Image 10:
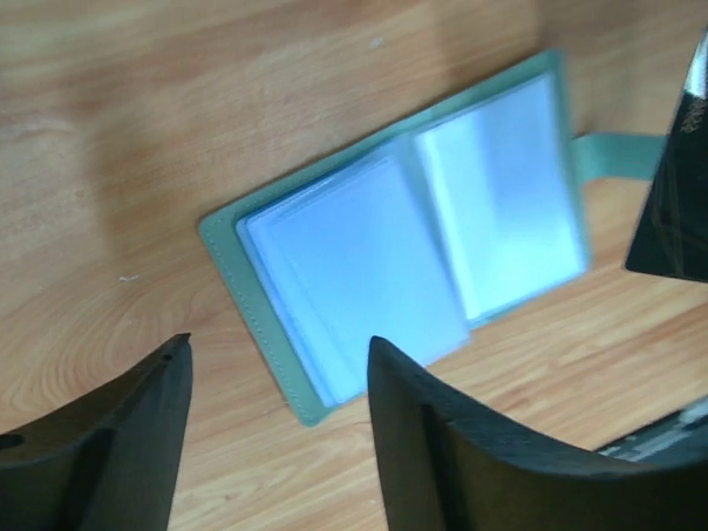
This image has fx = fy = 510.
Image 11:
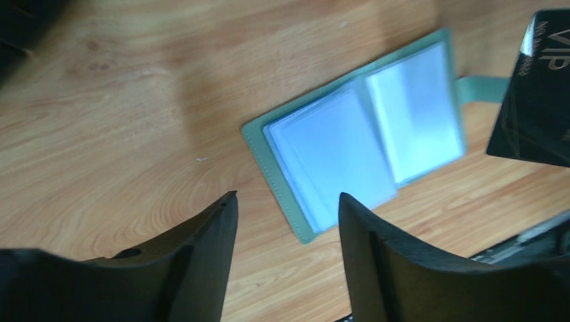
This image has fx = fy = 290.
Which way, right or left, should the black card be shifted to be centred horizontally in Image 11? left
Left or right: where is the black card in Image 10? right
